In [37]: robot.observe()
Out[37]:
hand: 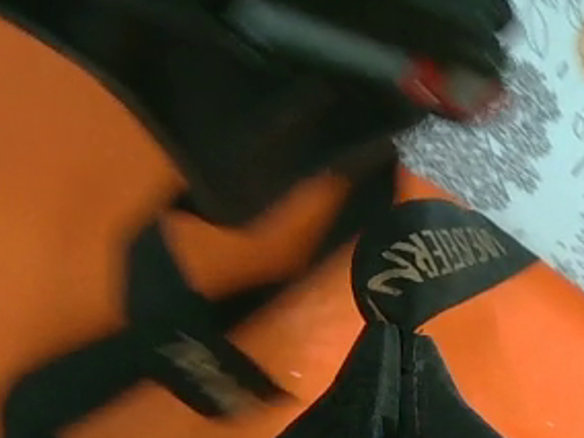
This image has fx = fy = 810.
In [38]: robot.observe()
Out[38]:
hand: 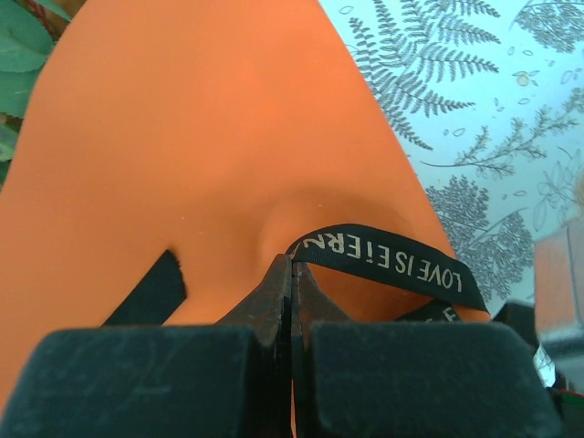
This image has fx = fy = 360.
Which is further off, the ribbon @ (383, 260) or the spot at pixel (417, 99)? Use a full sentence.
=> In terms of distance to the camera, between the ribbon @ (383, 260) and the spot at pixel (417, 99) the larger belongs to the spot at pixel (417, 99).
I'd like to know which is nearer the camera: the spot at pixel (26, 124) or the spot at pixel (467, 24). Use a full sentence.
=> Of the spot at pixel (26, 124) and the spot at pixel (467, 24), the camera is closer to the spot at pixel (26, 124).
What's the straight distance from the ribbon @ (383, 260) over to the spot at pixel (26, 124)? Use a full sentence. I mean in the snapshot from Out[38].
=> The distance of the ribbon @ (383, 260) from the spot at pixel (26, 124) is about 18.4 centimeters.
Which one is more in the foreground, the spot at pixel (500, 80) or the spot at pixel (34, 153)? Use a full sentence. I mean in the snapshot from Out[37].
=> Of the spot at pixel (500, 80) and the spot at pixel (34, 153), the one in front from the camera's view is the spot at pixel (500, 80).
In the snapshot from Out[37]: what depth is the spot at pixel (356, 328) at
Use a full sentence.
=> The spot at pixel (356, 328) is at a depth of 26.3 centimeters.
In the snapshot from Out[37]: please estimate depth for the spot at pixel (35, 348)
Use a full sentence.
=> The spot at pixel (35, 348) has a depth from the camera of 25.7 centimeters.
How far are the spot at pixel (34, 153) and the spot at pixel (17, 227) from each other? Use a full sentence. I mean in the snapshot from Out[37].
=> Going straight from the spot at pixel (34, 153) to the spot at pixel (17, 227) covers 2.4 centimeters.
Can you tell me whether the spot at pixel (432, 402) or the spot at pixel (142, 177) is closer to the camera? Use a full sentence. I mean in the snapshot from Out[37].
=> Depth-wise, of the spot at pixel (432, 402) and the spot at pixel (142, 177), the nearer is the spot at pixel (432, 402).
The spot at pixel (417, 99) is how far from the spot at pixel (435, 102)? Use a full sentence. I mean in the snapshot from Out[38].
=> A straight line from the spot at pixel (435, 102) to the spot at pixel (417, 99) would be 1.2 centimeters long.
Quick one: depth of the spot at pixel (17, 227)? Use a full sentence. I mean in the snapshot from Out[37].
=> The estimated depth of the spot at pixel (17, 227) from the camera is 26.0 centimeters.
